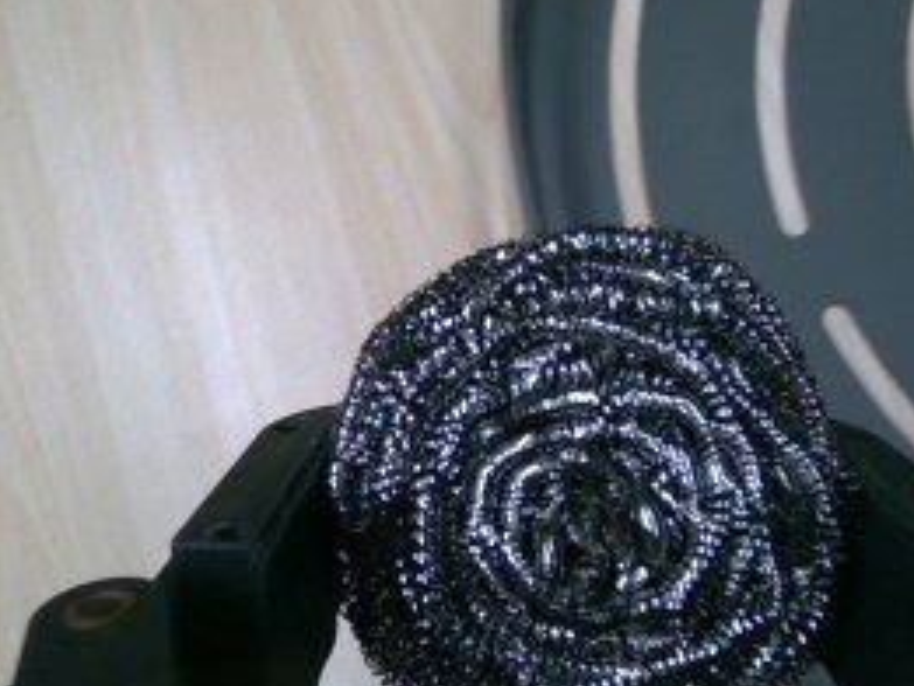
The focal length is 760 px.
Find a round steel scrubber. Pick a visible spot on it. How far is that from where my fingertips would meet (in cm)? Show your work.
Where the fingertips would meet: at (545, 446), depth ≈ 11.2 cm
Round steel scrubber: at (593, 481), depth ≈ 6.3 cm
Forward = object depth - fingertip depth = 6.3 - 11.2 = -4.9 cm
Right of the fingertips ≈ 0.0 cm
Down from the fingertips ≈ 0.0 cm
Total distance = √(forward² + right² + down²) = √((-4.9)² + 0.0² + 0.0²) = 4.9 cm
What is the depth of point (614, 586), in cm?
6.4
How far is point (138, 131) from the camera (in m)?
0.224
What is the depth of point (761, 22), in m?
0.210
